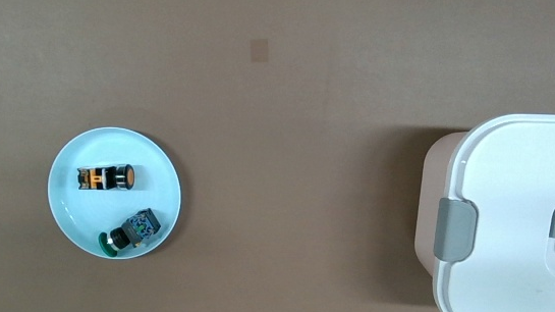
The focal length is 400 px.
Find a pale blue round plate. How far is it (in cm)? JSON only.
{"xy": [86, 213], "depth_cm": 56.5}
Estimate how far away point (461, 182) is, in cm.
39.0
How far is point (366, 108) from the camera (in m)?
0.53
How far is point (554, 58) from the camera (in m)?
0.51
